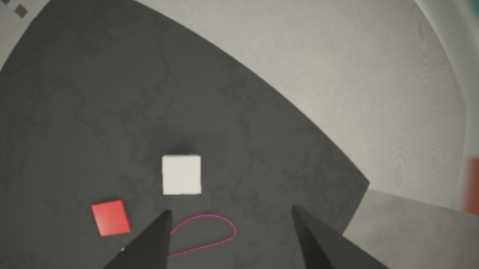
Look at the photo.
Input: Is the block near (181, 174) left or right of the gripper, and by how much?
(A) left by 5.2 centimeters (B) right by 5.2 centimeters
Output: A
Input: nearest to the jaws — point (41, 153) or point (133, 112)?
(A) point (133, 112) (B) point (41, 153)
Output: A
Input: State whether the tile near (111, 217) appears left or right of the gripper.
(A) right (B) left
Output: B
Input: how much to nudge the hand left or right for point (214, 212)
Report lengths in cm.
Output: left by 0.6 centimeters
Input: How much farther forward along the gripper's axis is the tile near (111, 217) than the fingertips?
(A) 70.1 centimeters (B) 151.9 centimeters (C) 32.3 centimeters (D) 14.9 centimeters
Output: D
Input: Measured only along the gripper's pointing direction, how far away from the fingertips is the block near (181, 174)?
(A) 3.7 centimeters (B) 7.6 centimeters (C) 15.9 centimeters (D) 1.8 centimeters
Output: C
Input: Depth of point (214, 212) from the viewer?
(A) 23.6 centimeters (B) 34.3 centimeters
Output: B
